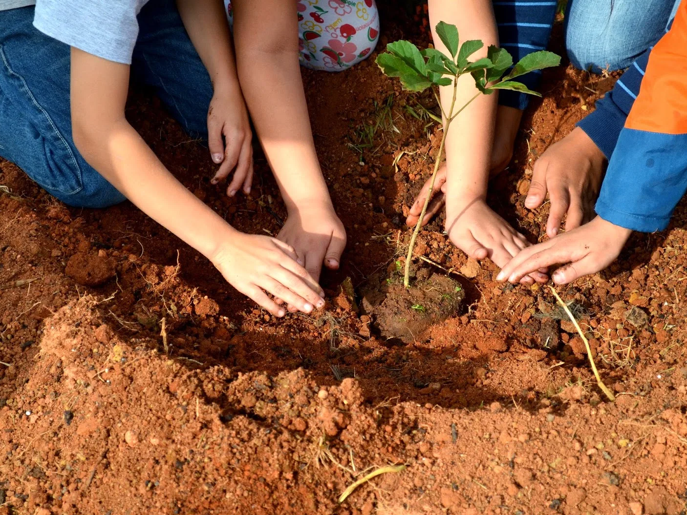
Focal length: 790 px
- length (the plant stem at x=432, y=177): 11 in.
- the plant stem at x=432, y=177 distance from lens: 43 in.
